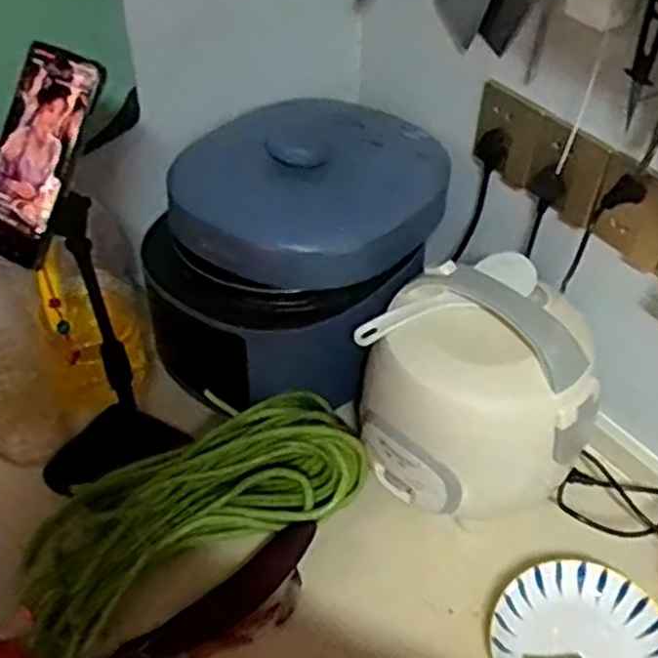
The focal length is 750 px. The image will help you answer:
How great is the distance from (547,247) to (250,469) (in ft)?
1.29

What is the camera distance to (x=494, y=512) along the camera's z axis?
0.75 m

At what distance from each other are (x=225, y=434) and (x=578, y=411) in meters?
0.34

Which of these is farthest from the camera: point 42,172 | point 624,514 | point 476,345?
point 624,514

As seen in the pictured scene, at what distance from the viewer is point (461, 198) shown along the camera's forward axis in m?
0.91

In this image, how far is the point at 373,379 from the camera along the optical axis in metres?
0.73

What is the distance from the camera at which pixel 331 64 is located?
122.8cm

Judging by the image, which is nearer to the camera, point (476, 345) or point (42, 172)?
point (42, 172)

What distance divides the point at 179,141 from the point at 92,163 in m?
0.12

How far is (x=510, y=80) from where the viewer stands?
30.52 inches

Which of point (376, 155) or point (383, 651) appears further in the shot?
point (376, 155)

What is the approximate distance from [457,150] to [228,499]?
1.548ft

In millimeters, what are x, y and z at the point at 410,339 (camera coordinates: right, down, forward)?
(78, 10, 715)

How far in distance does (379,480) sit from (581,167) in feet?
1.22

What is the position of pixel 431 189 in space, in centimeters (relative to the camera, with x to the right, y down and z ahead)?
(10.8, -14.5, 78.4)

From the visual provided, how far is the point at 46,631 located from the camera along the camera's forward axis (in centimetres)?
68.4

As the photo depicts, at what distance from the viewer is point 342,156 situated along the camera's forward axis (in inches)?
30.60

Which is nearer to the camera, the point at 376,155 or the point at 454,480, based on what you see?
the point at 454,480

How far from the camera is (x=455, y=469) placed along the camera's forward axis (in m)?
0.70

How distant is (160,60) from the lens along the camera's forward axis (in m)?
0.84

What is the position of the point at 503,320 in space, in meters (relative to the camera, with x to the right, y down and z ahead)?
(0.167, -0.008, 0.713)

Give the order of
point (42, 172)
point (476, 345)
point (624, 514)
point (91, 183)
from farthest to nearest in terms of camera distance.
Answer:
point (91, 183)
point (624, 514)
point (476, 345)
point (42, 172)

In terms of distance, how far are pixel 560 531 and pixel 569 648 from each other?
0.11 metres
